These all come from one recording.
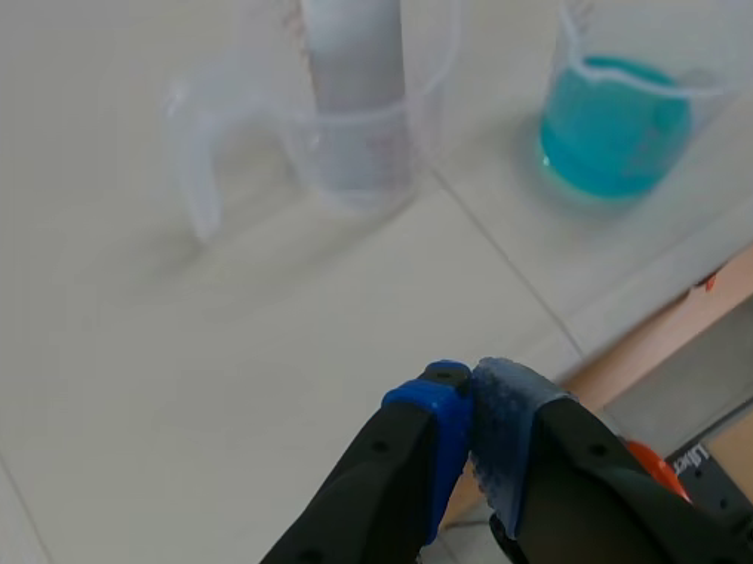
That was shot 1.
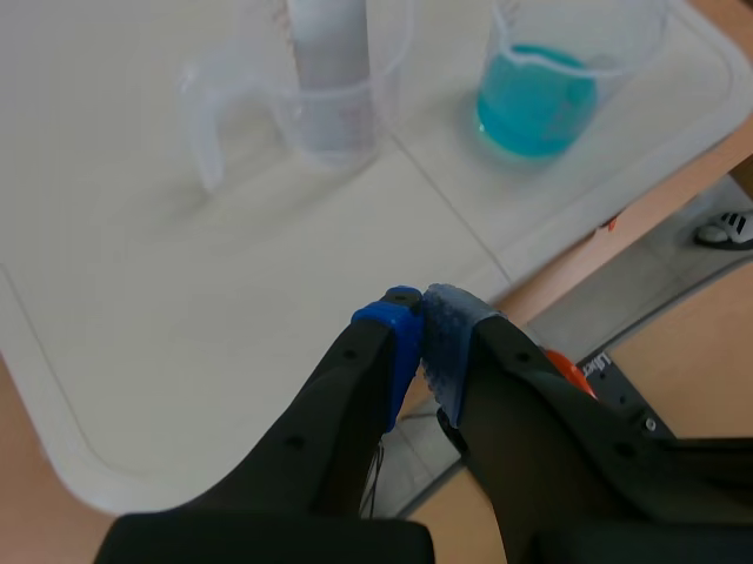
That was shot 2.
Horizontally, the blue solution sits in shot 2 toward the right.
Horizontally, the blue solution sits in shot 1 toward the right.
